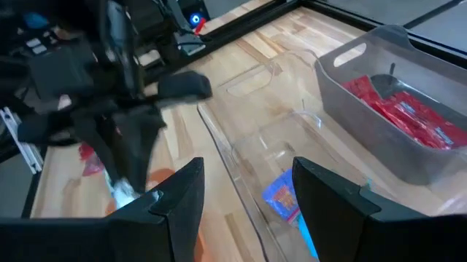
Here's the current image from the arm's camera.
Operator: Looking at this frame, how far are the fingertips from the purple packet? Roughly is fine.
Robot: The fingertips are 8 inches from the purple packet.
